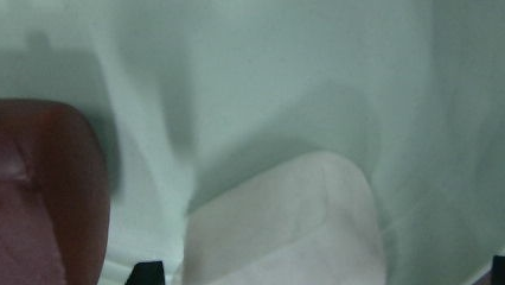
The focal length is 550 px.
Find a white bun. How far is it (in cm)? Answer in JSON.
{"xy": [286, 249], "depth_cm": 14.1}
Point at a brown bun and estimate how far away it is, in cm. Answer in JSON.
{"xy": [12, 208], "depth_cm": 12.6}
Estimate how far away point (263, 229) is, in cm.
14.9
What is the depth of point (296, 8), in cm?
14.8
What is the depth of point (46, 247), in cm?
13.2
